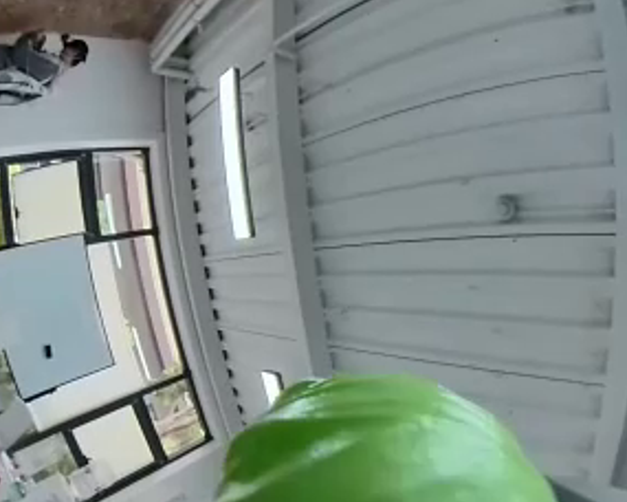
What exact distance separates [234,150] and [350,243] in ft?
3.343

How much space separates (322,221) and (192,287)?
2.046 m

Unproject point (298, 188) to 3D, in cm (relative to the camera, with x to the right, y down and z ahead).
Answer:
(-10.9, -42.6, 235.1)

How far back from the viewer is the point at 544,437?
1290 mm

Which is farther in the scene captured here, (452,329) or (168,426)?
(168,426)

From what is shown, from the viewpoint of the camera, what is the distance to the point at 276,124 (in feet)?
7.476

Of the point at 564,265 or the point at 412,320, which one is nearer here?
the point at 564,265

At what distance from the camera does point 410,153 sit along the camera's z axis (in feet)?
5.839

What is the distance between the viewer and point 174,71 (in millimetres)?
3571

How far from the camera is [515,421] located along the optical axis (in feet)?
4.634

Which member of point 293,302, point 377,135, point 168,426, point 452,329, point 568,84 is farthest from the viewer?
point 168,426

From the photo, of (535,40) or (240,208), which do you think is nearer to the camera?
(535,40)

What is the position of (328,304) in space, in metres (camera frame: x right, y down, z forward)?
(0.103, 0.381, 2.382)

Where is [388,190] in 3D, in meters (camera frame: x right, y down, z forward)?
(0.417, -0.357, 1.912)

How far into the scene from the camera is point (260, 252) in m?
2.929

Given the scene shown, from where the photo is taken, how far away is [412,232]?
71.42 inches

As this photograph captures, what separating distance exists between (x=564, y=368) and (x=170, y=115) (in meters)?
4.209

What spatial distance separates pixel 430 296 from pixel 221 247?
232.6cm

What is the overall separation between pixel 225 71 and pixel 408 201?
2.298 meters

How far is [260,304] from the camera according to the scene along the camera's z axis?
120.17 inches

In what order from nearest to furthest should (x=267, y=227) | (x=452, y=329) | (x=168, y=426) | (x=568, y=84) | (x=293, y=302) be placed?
(x=568, y=84) < (x=452, y=329) < (x=293, y=302) < (x=267, y=227) < (x=168, y=426)

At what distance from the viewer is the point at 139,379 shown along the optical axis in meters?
3.578

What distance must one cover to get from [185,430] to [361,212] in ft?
11.464
